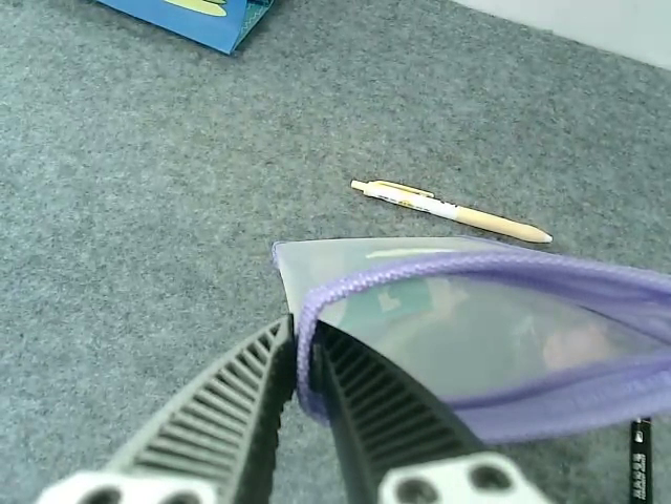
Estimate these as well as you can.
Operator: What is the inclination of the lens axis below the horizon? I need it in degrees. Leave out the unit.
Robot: 65
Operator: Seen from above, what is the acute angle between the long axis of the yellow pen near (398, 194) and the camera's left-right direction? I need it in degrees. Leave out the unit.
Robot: 16
